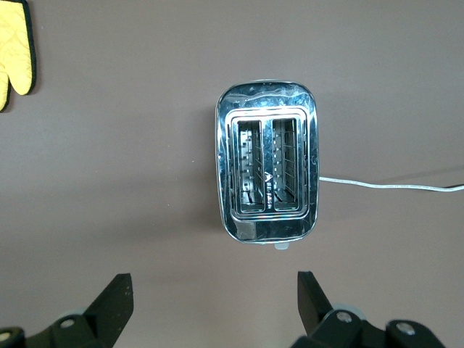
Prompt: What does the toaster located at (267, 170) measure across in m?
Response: 0.154

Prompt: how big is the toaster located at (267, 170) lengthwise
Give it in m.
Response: 0.242

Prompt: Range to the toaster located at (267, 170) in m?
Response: 0.423

